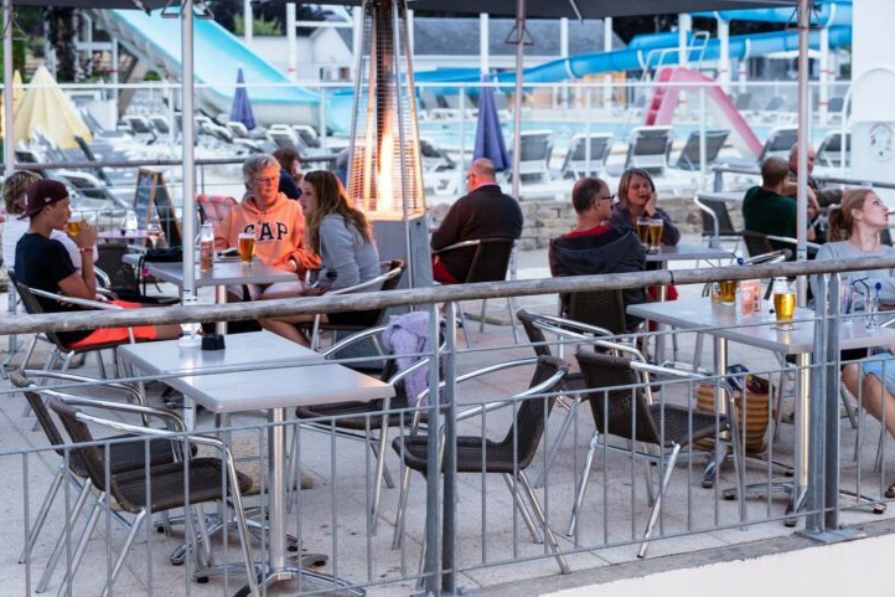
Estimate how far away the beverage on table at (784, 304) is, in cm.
527.3
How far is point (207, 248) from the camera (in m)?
7.109
